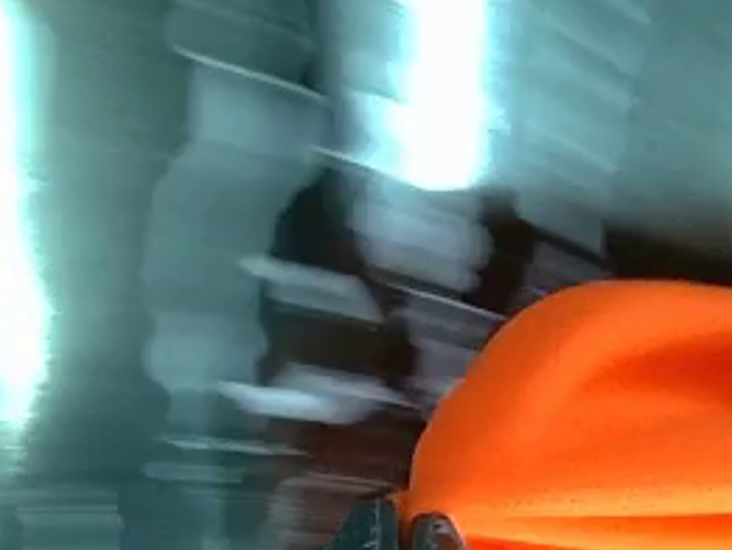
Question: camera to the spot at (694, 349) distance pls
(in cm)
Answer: The camera is 18.5 centimeters from the spot at (694, 349).

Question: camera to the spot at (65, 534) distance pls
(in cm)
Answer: The camera is 20.1 centimeters from the spot at (65, 534).

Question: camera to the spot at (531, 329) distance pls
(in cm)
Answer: The camera is 18.0 centimeters from the spot at (531, 329).

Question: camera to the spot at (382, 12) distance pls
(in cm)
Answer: The camera is 16.9 centimeters from the spot at (382, 12).

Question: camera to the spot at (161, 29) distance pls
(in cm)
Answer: The camera is 16.6 centimeters from the spot at (161, 29).

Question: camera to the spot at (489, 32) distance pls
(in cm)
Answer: The camera is 17.1 centimeters from the spot at (489, 32).

